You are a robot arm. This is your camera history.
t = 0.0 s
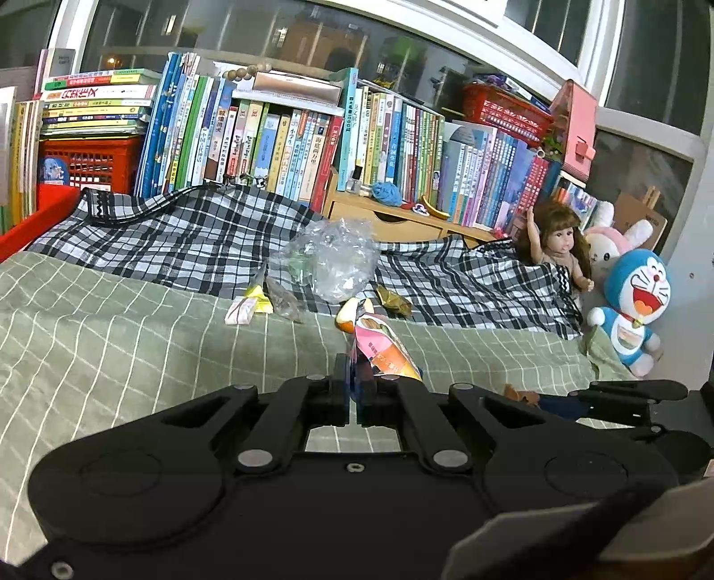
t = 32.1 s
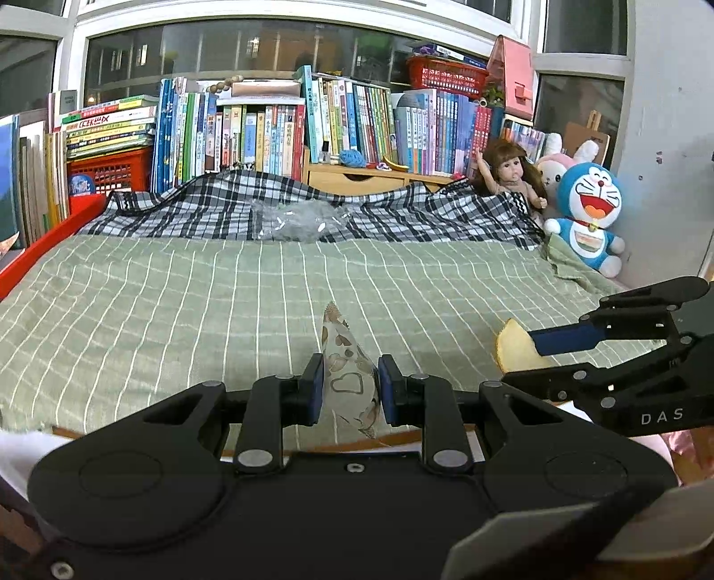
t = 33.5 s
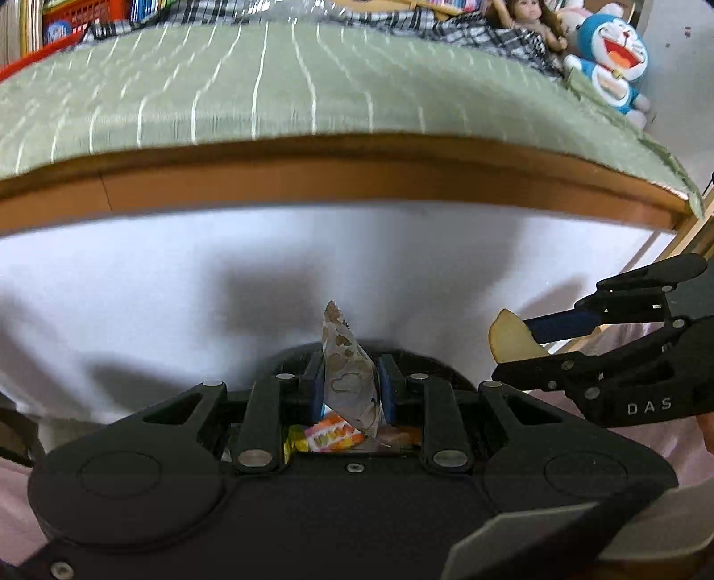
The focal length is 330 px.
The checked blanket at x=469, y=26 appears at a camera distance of 562 millimeters.
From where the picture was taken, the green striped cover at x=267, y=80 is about 165 millimeters away.
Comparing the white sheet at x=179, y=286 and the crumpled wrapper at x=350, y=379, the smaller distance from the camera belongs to the crumpled wrapper.
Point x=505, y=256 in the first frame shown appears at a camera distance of 699 millimeters.
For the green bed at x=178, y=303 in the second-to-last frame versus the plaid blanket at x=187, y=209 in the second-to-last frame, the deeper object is the plaid blanket.
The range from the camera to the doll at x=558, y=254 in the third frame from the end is 620 millimeters.
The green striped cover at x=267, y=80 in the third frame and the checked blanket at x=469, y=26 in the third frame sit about 679 millimeters from each other.
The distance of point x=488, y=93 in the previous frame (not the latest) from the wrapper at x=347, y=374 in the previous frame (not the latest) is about 958 millimeters.
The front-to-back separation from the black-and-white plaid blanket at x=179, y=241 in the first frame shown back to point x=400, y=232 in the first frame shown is 196 millimeters.
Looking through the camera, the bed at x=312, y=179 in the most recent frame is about 200 millimeters away.
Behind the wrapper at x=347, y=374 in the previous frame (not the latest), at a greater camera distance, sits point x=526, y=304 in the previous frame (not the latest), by 309 millimeters.
